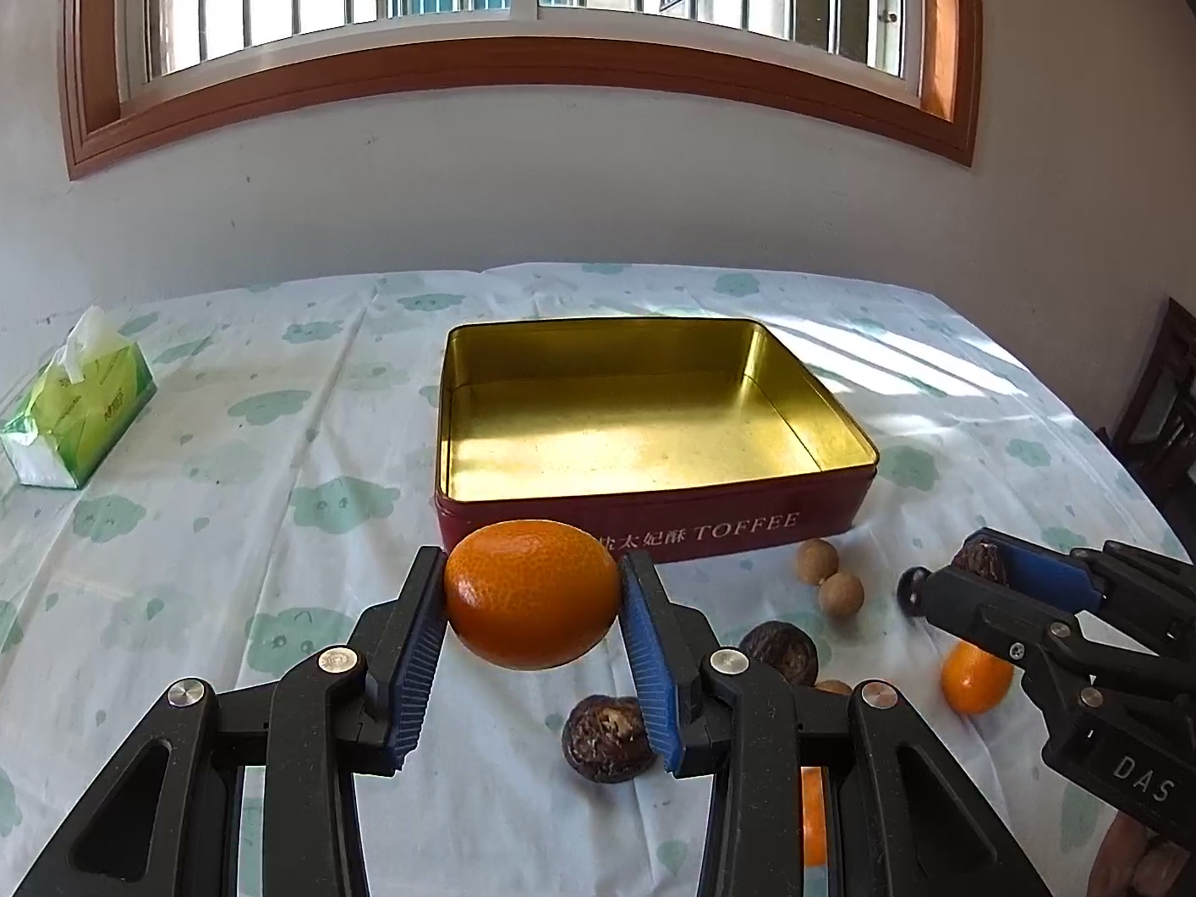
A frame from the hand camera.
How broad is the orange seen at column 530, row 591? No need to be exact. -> 37 mm
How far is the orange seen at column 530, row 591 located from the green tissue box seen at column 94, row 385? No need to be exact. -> 401 mm
